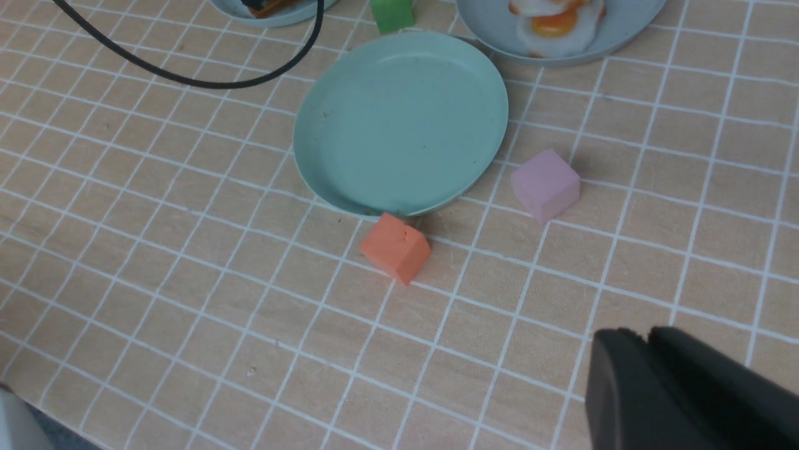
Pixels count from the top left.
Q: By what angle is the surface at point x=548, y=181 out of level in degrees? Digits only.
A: 1
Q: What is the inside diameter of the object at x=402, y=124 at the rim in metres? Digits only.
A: 0.174
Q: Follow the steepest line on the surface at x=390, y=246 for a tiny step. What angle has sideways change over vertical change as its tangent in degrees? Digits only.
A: 88
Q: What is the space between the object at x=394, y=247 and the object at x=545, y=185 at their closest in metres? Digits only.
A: 0.073
